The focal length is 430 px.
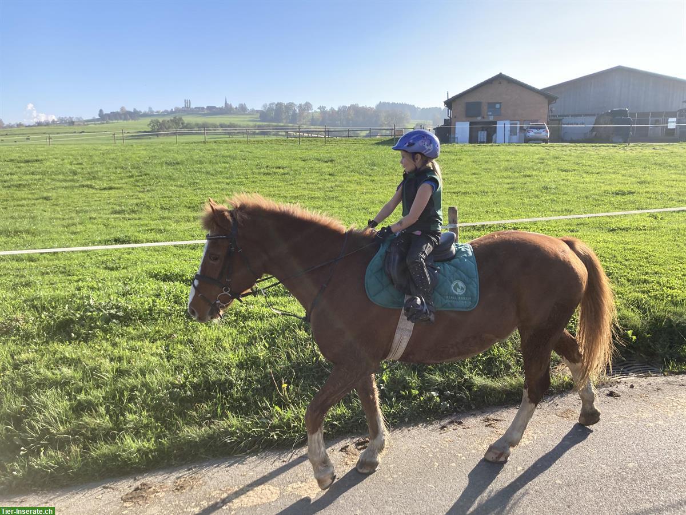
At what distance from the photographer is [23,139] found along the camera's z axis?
4338 centimetres

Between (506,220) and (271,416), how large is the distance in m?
9.12

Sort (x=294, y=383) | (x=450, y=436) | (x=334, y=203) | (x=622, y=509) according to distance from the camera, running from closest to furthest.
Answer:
(x=622, y=509), (x=450, y=436), (x=294, y=383), (x=334, y=203)

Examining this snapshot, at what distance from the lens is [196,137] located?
54.1 meters

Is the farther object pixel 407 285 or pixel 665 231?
pixel 665 231

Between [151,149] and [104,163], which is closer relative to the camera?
[104,163]

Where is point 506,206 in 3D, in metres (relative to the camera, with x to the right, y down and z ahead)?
(5.08, -1.59, 13.49)

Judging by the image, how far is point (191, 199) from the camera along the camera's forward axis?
15609 millimetres

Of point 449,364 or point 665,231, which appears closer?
point 449,364

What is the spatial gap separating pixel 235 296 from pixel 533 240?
2.57m

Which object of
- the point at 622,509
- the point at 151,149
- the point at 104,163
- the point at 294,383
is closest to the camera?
the point at 622,509

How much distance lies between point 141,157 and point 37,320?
2068cm

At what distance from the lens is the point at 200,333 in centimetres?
553

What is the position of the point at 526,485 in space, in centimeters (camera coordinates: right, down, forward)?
(139, 172, 327)

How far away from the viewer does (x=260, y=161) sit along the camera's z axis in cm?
2275

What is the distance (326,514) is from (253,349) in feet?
7.35

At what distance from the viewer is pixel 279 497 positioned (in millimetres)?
3250

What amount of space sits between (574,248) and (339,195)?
12.1 m

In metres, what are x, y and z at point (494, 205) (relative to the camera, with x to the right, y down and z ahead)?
(4.76, -1.62, 13.59)

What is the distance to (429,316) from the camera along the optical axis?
3.24 meters

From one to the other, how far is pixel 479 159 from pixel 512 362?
20.1 metres

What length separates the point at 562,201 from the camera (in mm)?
13992

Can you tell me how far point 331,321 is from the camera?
3.33 metres
